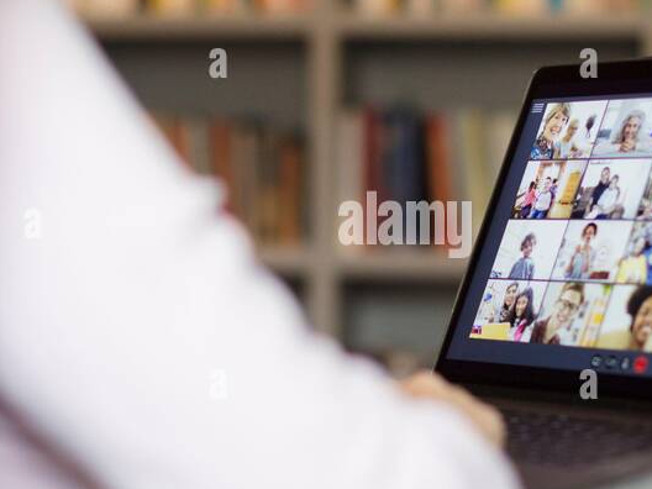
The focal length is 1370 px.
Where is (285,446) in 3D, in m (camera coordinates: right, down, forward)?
(-0.02, 0.08, 0.52)

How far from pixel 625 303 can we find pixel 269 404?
59cm

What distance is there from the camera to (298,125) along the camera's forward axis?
296cm

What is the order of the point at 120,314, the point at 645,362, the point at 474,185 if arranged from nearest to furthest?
the point at 120,314 → the point at 645,362 → the point at 474,185

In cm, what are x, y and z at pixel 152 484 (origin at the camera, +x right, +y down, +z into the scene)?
(-6, 9, 52)

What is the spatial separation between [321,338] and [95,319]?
0.35 feet

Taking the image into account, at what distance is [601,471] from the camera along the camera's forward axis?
78 cm

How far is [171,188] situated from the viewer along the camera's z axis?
0.54 metres

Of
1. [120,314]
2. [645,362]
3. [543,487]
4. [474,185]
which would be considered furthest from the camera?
[474,185]

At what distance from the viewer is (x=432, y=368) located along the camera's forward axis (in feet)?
4.17

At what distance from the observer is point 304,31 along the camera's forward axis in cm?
271

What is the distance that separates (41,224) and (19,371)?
55 millimetres

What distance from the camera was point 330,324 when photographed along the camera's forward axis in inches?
107

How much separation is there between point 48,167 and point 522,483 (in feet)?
1.21

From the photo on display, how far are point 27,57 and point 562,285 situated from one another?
664mm

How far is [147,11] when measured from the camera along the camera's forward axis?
2758mm

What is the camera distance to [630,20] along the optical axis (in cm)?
259

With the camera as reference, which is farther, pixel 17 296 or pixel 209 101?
pixel 209 101

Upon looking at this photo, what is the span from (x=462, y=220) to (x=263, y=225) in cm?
40

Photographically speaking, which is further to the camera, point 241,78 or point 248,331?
point 241,78

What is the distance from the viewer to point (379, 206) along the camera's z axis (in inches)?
107

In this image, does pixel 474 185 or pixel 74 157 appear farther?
pixel 474 185

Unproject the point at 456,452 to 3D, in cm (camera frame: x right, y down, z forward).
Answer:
(6, 9, 58)
